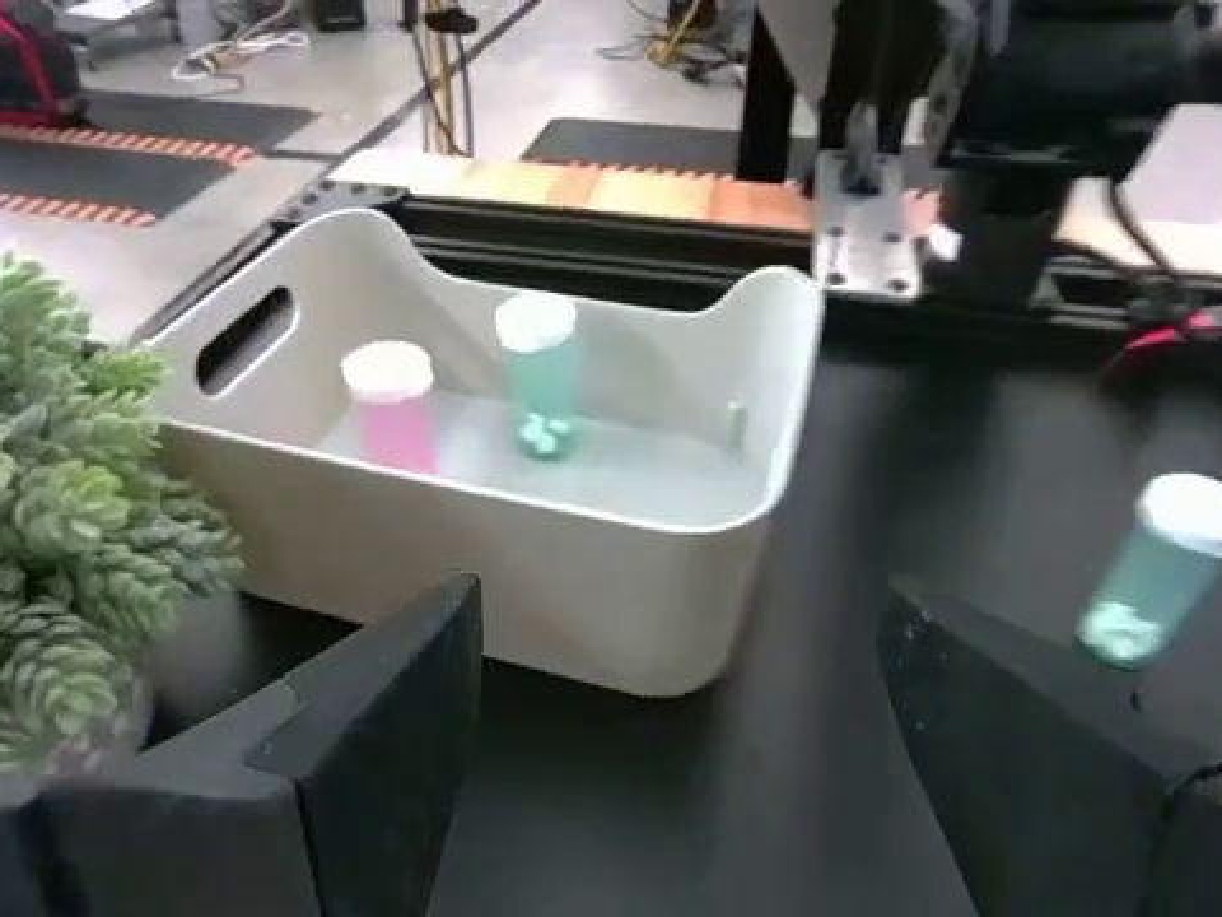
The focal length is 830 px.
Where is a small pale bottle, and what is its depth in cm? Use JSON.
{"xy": [1200, 520], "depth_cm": 22.3}
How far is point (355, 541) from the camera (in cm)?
22.6
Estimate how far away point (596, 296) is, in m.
0.431
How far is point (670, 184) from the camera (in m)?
0.536
